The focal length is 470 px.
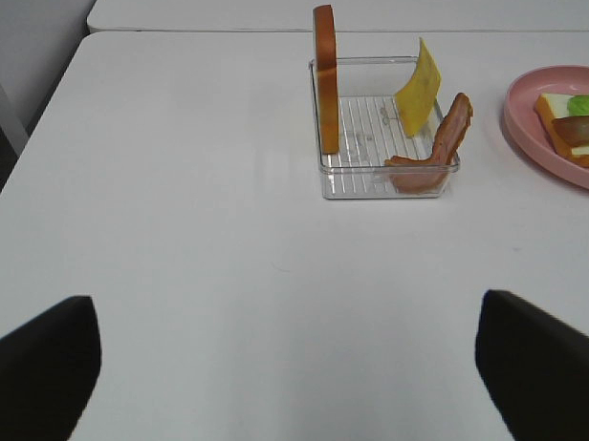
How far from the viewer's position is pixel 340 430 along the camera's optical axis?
13.30 inches

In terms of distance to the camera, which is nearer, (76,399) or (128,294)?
(76,399)

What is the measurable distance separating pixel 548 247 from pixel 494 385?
14.92 inches

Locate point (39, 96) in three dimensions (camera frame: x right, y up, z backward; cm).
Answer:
(-32.5, 15.8, -59.7)

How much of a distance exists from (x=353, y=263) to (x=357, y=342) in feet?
0.246

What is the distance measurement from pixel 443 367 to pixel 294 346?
0.115m

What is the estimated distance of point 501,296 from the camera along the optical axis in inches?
4.49

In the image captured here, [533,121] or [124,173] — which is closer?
[124,173]

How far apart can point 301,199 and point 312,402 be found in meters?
0.198

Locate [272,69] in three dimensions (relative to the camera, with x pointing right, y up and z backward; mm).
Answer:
(-30, 202, -621)

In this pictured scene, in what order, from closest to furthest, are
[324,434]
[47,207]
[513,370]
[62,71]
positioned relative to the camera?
[513,370] → [324,434] → [47,207] → [62,71]

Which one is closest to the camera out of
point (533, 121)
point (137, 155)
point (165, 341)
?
point (165, 341)

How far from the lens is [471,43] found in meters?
0.670

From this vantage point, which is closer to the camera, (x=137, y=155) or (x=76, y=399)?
(x=76, y=399)

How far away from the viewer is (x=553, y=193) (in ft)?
1.605

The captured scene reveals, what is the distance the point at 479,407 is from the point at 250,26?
0.576 metres

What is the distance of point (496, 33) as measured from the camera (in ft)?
2.256

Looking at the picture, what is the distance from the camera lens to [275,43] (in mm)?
663

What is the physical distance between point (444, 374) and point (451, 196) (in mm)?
190

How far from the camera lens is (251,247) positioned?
0.437m

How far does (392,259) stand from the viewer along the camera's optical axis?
0.433 m

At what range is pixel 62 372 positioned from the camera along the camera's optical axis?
0.336 ft

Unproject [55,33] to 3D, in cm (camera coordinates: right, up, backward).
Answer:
(-32.0, 25.1, -62.6)
